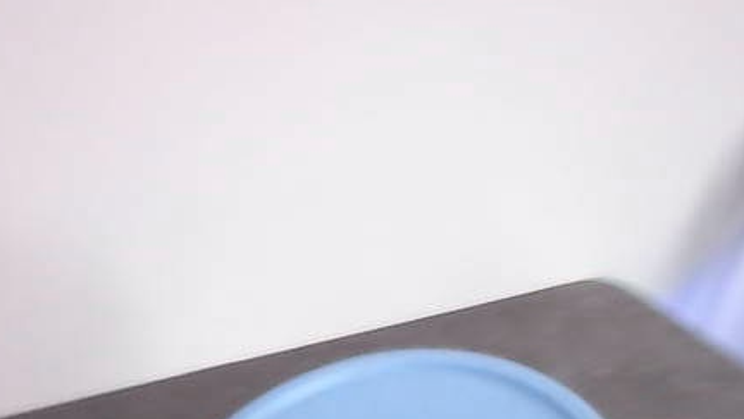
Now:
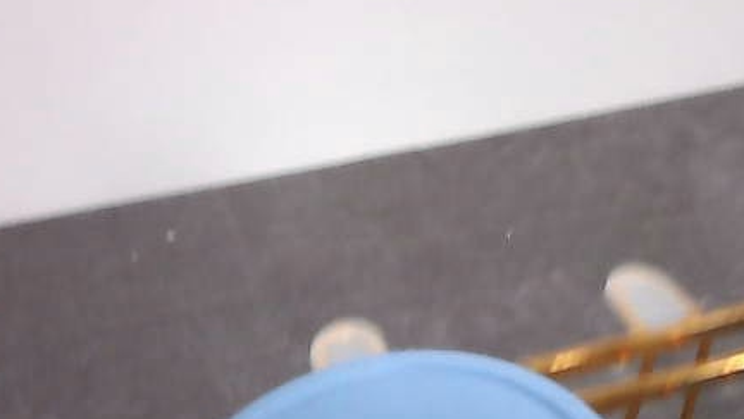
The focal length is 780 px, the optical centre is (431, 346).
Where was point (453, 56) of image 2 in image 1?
[262, 302]
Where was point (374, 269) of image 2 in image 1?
out of view
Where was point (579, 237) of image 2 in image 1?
out of view
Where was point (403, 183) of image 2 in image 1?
[222, 393]
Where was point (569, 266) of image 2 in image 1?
out of view
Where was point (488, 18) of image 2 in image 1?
[288, 277]
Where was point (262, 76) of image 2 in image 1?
[113, 325]
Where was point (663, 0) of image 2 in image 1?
[418, 259]
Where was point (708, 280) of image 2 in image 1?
out of view
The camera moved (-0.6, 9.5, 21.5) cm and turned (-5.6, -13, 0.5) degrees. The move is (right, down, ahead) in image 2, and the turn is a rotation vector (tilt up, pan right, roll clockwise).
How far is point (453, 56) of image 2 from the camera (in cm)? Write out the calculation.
Same point in image 1: (262, 302)
Lens distortion: small
With the camera's turn undone = (262, 302) rotated by (5.6, 13, -0.5) degrees = (440, 227)
Shift in y = 227 - 56 = 171 px
Pixels from centre = 227 - 346 = -119 px
Depth = (focal length × move down - pixels from centre × move ahead) / shift = (780 × 9.5 - (-119) × 21.5) / 171 = (7410 - (-2558.5)) / 171 = 9968.5 / 171 = 58.3 cm
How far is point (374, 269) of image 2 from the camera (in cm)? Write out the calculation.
Same point in image 1: out of view, so can't triangulate
Depth ≈ 51.1 cm
